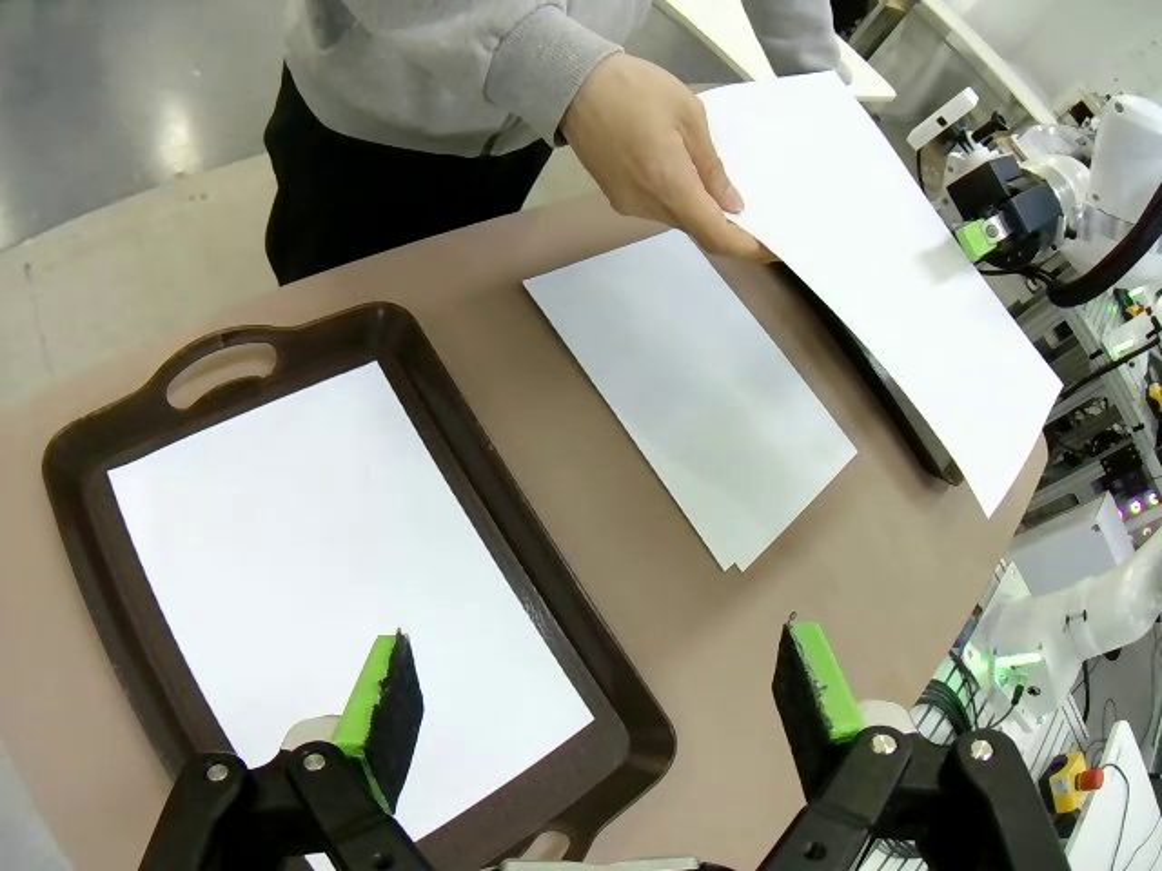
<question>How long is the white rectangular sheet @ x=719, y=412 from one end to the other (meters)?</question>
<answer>0.300 meters.</answer>
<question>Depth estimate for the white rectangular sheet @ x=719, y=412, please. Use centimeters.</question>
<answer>57.6 centimeters.</answer>
